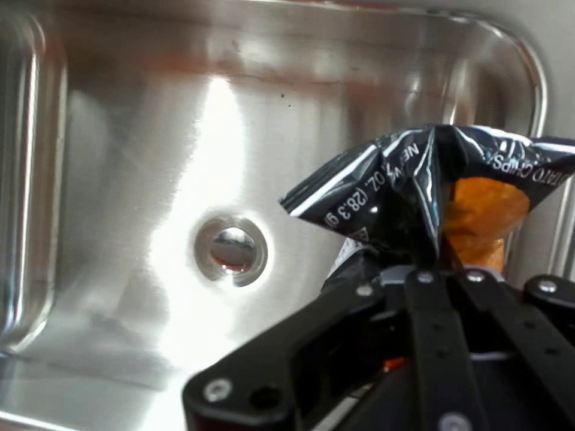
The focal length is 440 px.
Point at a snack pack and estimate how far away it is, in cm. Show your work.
Position in the image: (433, 180)
Edge pixels: (439, 125), (439, 252)
Size in the image = 252 − 125 = 127 px
True size ≈ 4.2 cm
Depth = focal length × true size / size in the image = 440 × 4.2 / 127 = 14.6 cm
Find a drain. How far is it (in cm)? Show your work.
Position in the image: (231, 247)
Edge pixels: (195, 242), (266, 257)
Size in the image = √((266 − 195)² + (257 − 242)²) = 73 px
True size ≈ 6.4 cm
Depth = focal length × true size / size in the image = 440 × 6.4 / 73 = 38.6 cm
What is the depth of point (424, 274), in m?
0.130
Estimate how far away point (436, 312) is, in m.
0.103
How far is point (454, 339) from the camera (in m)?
0.093
